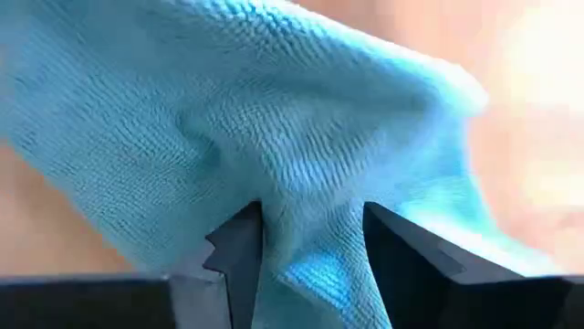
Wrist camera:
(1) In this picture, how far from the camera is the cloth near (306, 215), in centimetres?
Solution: 10.4cm.
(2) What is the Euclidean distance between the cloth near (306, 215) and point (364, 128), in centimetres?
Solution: 3.6cm.
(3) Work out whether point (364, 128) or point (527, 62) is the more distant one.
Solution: Point (527, 62).
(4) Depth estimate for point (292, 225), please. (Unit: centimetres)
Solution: 10.4cm.
